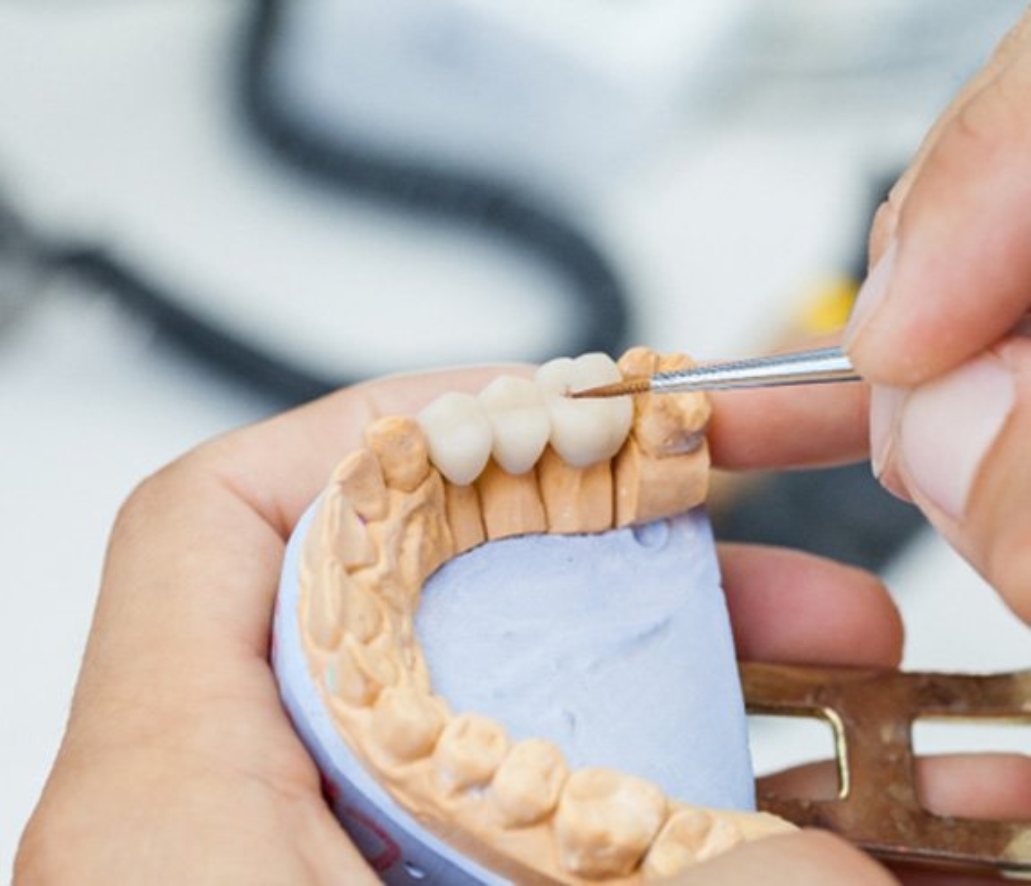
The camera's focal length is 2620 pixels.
How far should the jaws open to grab the molar crown at pixel (585, 416), in centimeters?
=> 1.1 cm.
please estimate depth for the metal dental instrument
Report lengths in centimeters.
=> 32.4 cm.
